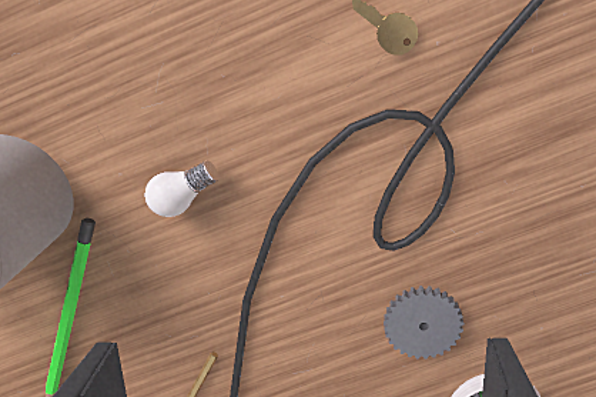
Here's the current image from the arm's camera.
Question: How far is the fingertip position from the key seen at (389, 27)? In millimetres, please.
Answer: My estimate: 221 mm.

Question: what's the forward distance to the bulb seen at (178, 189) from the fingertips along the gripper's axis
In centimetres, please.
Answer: 19.6 cm from the fingertips.

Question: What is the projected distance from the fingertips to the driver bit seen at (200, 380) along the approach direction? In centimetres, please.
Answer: About 21.3 cm.

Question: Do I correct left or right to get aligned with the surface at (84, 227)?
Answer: left

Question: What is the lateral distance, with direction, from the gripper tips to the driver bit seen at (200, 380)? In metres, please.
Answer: Approximately 0.097 m left.

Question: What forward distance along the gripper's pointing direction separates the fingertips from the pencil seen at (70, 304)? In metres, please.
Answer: 0.212 m or so.

